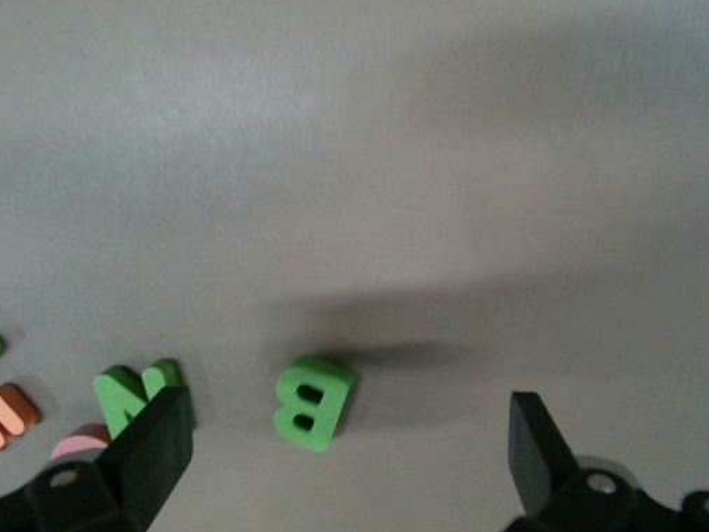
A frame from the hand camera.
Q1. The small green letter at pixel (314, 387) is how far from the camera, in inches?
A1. Approx. 7.8 in.

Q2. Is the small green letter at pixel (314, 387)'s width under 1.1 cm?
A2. No.

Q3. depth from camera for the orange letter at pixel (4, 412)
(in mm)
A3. Approx. 211 mm.

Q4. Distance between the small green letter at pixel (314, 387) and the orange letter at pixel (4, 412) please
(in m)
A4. Approx. 0.125 m.

